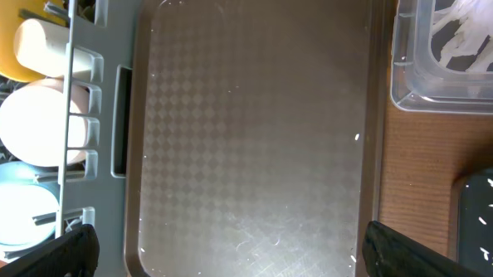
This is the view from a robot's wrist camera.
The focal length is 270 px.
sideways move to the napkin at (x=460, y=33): 191 mm right.
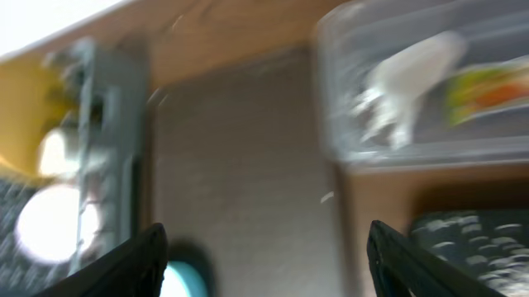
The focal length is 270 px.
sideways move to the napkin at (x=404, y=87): 143 mm right.
